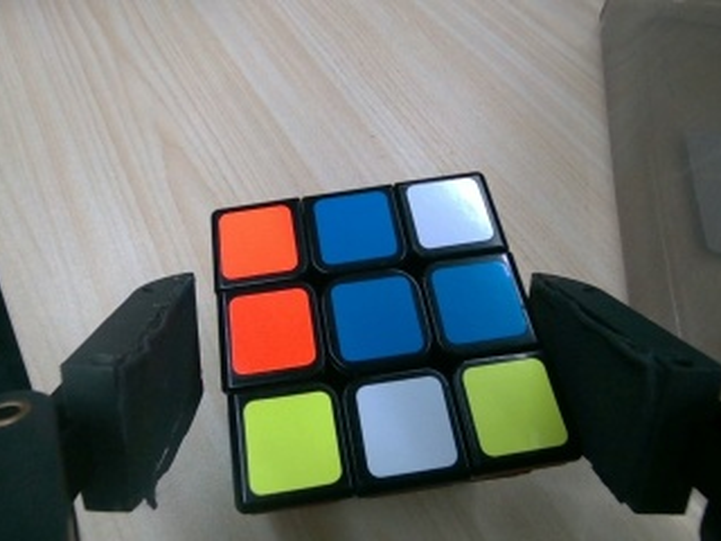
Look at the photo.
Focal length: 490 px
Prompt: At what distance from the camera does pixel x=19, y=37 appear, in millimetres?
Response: 190

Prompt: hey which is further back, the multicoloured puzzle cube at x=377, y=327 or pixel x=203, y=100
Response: pixel x=203, y=100

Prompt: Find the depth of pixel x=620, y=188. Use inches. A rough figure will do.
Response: 7

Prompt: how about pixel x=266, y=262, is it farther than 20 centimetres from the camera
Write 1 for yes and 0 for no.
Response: 0

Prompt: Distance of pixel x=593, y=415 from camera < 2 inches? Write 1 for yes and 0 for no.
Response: 0

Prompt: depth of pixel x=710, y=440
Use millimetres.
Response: 65

